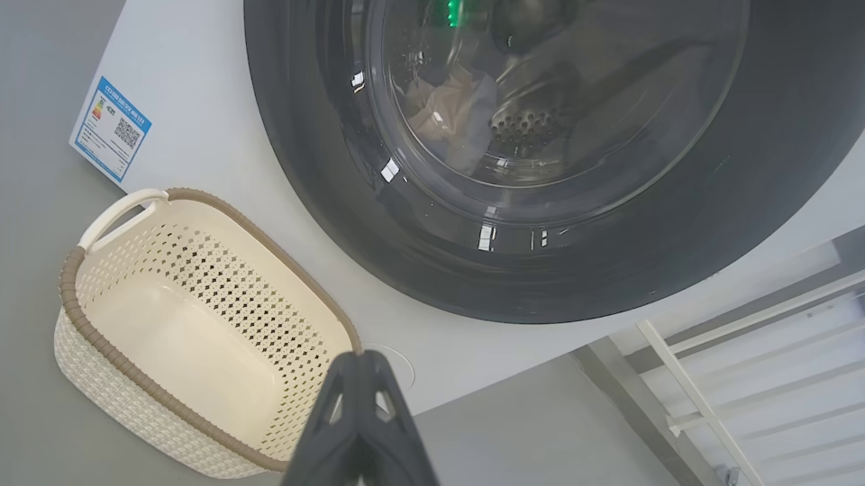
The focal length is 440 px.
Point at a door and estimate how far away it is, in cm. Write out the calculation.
Pixel: (787, 150)
Opposite edges: (272, 147), (850, 147)
Size in pixels = 850 - 272 = 578 px
Actual size ≈ 44.0 cm
Depth = focal length × actual size / size in pixels = 440 × 44.0 / 578 = 33.5 cm
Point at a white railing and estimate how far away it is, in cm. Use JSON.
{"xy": [714, 424], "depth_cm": 132.1}
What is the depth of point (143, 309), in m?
0.499
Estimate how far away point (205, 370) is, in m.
0.516
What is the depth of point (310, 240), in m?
0.499
